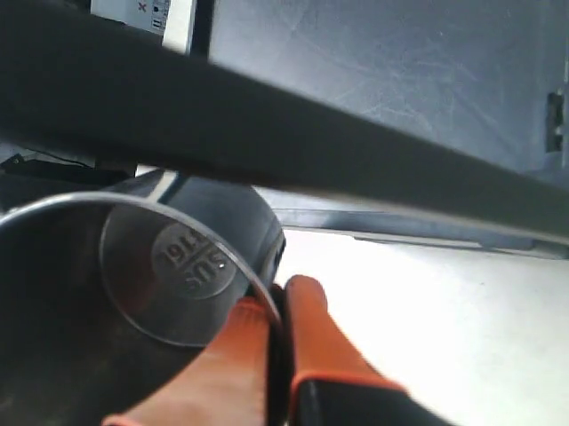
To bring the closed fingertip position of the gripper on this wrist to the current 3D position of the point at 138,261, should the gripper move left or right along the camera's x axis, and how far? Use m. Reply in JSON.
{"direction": "left", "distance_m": 0.048}

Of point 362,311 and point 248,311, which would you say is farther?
point 362,311

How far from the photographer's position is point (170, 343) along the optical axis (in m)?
0.152

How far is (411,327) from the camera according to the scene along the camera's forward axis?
1.100 feet

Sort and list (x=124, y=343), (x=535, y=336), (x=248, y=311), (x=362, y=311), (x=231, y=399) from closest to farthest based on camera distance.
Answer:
(x=231, y=399), (x=248, y=311), (x=124, y=343), (x=535, y=336), (x=362, y=311)

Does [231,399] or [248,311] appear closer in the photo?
[231,399]

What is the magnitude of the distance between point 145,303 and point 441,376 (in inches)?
9.50

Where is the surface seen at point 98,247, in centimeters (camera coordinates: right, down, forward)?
(-5.9, 1.7, 14.1)

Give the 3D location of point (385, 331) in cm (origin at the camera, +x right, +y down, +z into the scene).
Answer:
(8.2, 11.0, 35.4)

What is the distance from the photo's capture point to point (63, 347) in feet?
0.437

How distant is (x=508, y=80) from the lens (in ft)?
0.418

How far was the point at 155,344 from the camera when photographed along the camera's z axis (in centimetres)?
15.1

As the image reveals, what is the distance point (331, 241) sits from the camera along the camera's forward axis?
42.5cm

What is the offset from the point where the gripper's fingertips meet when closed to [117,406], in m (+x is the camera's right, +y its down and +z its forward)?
(-0.051, 0.034, 0.016)

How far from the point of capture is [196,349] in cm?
15.4

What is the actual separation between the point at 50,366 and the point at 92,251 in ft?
0.113

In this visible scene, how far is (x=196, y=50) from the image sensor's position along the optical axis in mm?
278

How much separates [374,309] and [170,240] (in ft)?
0.854

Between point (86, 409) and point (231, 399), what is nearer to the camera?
point (231, 399)

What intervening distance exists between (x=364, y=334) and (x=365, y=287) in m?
0.038

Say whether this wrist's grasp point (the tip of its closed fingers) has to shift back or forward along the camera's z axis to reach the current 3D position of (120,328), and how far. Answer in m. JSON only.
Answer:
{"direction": "forward", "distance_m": 0.028}

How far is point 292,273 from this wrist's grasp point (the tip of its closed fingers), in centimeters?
35.4

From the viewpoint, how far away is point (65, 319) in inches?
5.30

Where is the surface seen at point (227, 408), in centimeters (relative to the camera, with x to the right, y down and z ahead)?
(-0.8, 3.0, 6.1)

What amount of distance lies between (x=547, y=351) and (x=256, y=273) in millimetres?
243

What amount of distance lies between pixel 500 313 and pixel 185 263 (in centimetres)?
22.7

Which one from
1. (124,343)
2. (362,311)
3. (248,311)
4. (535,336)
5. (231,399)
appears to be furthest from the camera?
(362,311)
